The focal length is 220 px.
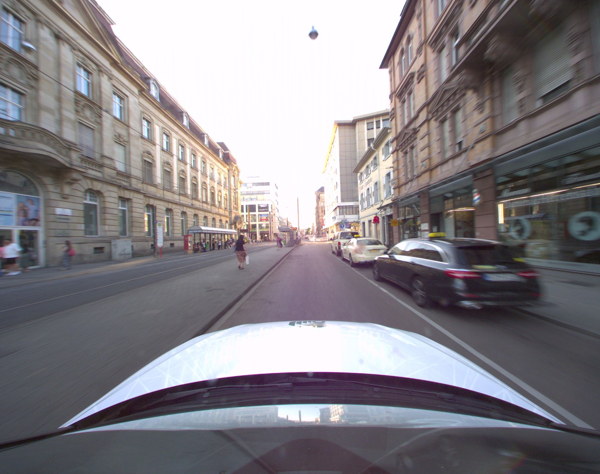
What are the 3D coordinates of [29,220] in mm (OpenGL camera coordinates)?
(-16230, 859, -13250)

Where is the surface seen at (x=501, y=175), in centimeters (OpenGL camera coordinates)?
(718, 215, -819)

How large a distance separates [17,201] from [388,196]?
24829 mm

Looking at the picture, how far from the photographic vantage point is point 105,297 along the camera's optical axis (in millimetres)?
5988

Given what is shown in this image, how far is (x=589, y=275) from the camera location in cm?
564

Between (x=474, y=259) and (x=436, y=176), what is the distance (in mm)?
9937

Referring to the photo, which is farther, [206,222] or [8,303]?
[206,222]

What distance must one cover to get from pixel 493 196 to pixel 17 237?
23.7 meters

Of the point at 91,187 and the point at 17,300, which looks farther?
the point at 91,187

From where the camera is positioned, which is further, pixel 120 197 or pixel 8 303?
pixel 120 197

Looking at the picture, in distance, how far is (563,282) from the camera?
5.72m

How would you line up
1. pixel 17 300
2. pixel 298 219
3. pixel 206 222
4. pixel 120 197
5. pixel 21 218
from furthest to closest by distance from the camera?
1. pixel 298 219
2. pixel 206 222
3. pixel 120 197
4. pixel 21 218
5. pixel 17 300

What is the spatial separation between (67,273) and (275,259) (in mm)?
9958

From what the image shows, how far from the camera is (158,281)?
822 cm

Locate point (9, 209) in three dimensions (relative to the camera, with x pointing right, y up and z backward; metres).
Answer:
(-16.24, 1.42, -12.37)

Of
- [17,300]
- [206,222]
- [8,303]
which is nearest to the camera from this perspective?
[8,303]

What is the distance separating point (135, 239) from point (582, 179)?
90.7 ft

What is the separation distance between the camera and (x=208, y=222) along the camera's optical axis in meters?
38.9

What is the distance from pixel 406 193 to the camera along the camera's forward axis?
13.2m

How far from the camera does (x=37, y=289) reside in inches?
295

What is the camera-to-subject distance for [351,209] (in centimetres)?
4482

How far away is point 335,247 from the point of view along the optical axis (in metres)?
18.4

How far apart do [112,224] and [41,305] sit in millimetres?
16372
